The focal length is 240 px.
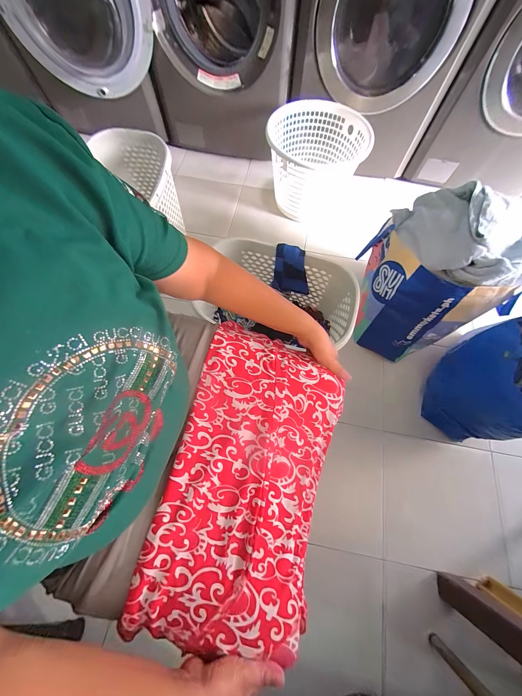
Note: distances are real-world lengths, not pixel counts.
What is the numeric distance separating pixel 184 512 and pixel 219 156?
167.6 cm

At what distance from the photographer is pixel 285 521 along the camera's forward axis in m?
0.402

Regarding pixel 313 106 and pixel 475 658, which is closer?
pixel 475 658

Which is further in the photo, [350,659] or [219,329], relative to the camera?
[350,659]

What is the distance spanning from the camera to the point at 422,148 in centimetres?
135.4

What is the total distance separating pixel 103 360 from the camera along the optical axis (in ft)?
0.687

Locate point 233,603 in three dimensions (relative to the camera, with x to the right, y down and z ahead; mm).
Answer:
(-36, 342, 323)

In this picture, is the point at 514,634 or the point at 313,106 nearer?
the point at 514,634

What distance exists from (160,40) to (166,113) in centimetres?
26.6

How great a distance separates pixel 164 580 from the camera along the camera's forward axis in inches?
12.53

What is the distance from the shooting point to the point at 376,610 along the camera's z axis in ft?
2.354

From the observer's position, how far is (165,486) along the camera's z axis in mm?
366

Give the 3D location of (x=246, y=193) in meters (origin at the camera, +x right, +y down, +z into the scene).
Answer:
(-0.086, -0.885, 1.389)

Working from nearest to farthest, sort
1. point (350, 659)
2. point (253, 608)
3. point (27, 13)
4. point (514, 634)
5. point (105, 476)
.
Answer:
point (105, 476) < point (253, 608) < point (514, 634) < point (350, 659) < point (27, 13)

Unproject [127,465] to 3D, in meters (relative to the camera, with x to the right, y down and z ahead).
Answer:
(-0.140, 0.123, 0.254)

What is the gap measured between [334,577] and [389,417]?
0.553m

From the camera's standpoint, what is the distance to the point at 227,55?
1.223m

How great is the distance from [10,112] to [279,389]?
40.2 cm

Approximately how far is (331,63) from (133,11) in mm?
756

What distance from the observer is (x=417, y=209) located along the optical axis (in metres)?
0.814

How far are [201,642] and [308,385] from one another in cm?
37.6

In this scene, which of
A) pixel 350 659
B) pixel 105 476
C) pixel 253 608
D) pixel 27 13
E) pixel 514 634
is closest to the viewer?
pixel 105 476

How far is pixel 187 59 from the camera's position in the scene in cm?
104.2
